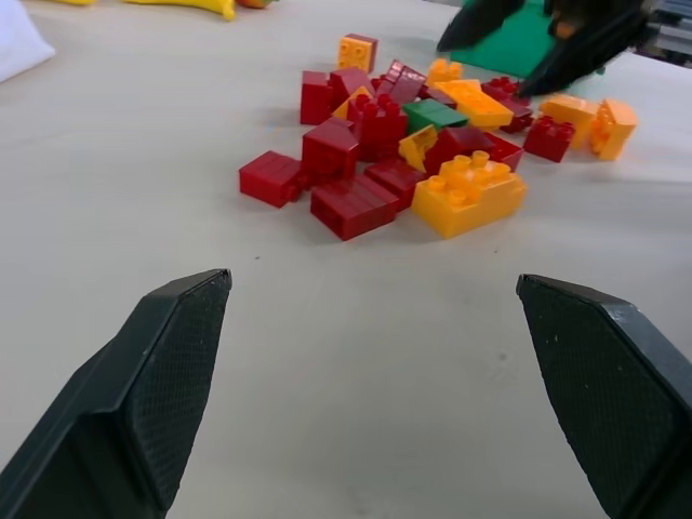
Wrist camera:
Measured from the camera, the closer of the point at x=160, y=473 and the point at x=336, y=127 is the point at x=160, y=473.
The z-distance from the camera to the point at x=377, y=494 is 5.0 in.
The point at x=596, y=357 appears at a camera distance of 2.9 in.
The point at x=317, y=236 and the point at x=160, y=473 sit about 6.4 in from each other.
